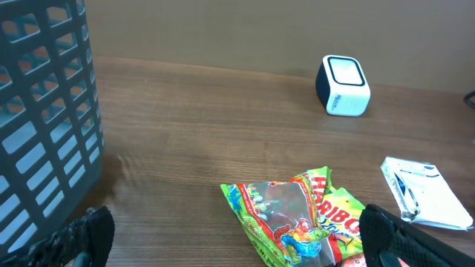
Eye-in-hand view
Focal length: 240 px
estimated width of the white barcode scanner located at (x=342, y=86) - 0.111 m.
